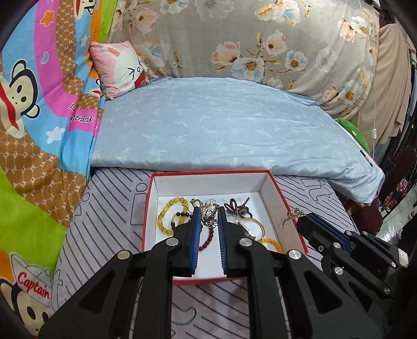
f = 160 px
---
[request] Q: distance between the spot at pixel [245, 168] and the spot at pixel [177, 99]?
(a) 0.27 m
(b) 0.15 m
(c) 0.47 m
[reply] (c)
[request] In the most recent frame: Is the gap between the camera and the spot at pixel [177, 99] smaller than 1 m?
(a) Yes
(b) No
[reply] (a)
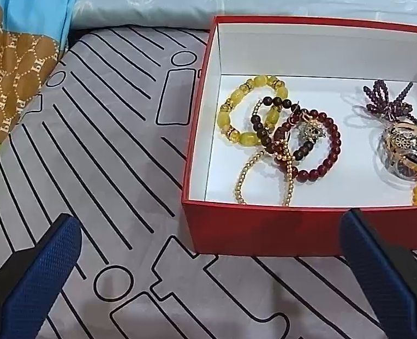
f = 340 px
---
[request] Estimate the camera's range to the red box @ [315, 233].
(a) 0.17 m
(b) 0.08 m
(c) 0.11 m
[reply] (a)
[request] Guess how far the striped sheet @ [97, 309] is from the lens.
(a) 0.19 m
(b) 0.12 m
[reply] (a)
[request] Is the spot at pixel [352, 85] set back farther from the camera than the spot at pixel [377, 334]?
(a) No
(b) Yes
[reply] (b)
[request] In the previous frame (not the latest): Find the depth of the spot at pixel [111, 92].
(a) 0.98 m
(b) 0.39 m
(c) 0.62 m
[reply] (c)
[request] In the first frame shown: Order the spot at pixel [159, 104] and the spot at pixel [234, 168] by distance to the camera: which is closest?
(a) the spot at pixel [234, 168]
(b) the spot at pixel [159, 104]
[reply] (a)
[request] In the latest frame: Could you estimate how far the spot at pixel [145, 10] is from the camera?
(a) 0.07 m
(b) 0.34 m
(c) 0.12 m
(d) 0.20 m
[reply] (b)
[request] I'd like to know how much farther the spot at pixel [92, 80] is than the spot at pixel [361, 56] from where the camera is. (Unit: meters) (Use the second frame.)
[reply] 0.05 m
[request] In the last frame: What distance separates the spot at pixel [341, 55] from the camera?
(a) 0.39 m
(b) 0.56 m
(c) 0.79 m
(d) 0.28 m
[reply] (d)
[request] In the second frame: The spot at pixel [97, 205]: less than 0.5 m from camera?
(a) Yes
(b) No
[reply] (a)
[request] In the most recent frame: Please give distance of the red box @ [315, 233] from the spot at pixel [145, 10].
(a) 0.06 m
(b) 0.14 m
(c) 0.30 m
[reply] (c)
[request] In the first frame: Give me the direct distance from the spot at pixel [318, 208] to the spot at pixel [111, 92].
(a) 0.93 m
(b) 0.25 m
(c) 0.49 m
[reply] (a)
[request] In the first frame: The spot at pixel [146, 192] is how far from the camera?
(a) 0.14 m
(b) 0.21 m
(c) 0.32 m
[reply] (c)
